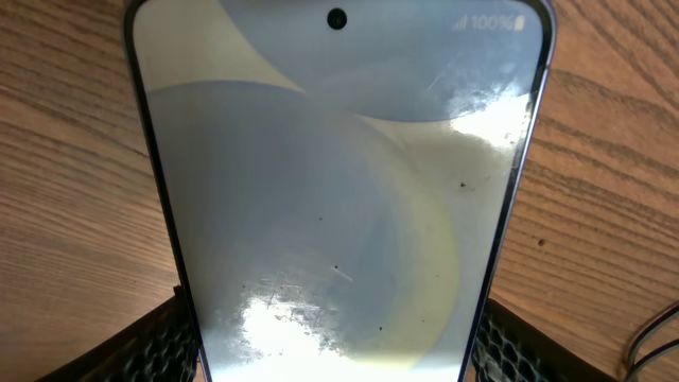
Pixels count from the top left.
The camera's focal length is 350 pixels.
**Question:** Where do I need to move, side to side and up and down, to be pointing at the phone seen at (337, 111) in centimetres?
**Answer:** 0.1 cm right, then 5.7 cm up.

**Question:** Distance of the phone from the lens in centimetres?
**Answer:** ~6.4 cm.

